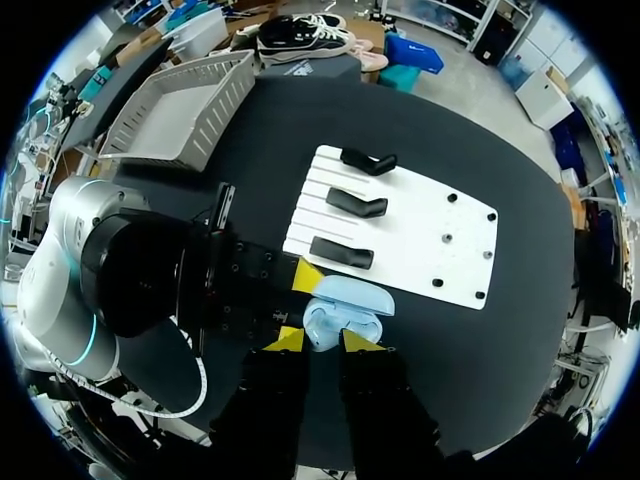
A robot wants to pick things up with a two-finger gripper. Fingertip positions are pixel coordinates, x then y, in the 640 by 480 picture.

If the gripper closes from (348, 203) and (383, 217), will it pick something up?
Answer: No

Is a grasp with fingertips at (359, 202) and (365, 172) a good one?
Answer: No

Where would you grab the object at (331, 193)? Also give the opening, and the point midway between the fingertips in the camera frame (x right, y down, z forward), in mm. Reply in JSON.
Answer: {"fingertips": [[349, 224], [358, 192]], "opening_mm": 42, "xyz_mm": [36, -52, 250]}

